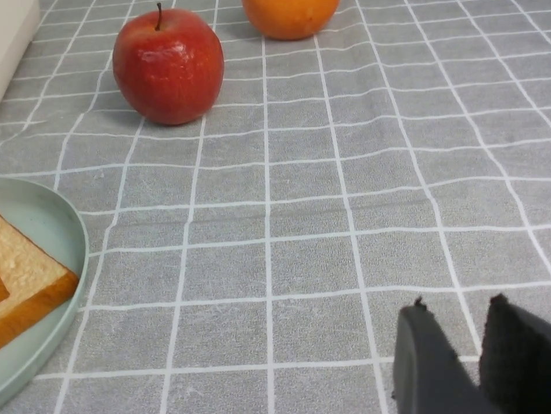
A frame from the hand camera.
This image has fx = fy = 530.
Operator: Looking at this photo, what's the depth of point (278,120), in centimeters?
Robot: The depth is 40.1 cm.
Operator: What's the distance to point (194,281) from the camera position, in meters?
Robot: Its depth is about 0.288 m.
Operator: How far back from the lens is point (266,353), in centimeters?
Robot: That's 25.0 cm.
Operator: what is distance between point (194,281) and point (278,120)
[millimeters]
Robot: They're about 163 mm apart.
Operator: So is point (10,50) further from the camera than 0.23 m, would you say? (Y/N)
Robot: Y
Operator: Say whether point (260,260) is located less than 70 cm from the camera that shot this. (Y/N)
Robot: Y
